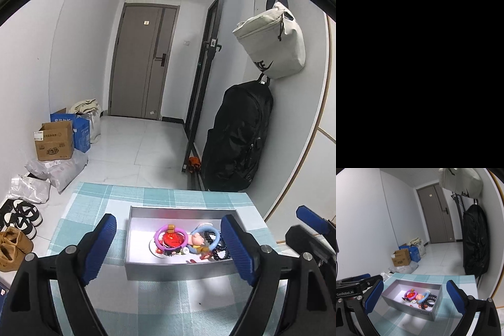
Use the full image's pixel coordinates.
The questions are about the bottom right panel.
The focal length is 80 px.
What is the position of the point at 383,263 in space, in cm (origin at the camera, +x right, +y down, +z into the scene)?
(-56.8, 18.0, 114.7)

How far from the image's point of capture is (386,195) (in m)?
1.155

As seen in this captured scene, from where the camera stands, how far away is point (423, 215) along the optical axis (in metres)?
2.383

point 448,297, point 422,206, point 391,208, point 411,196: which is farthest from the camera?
point 422,206

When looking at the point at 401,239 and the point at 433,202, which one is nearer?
the point at 401,239

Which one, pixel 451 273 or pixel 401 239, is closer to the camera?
pixel 451 273

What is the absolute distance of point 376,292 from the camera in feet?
0.239

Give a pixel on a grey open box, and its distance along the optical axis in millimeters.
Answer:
(393,301), 184 millimeters

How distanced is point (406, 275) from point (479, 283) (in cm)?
59.9

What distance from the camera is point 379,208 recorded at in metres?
1.065

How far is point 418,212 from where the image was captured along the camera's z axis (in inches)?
88.36

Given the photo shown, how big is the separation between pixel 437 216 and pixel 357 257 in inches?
90.25

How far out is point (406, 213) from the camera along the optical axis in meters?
1.749

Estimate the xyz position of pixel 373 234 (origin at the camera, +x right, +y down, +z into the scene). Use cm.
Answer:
(-67.0, -26.9, 101.0)

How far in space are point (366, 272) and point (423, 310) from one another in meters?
1.048

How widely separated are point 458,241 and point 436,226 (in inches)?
31.94

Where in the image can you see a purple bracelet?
(406, 294)

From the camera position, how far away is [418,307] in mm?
206

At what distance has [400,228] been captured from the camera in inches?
60.92

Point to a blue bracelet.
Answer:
(425, 296)

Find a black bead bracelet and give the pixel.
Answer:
[428,302]
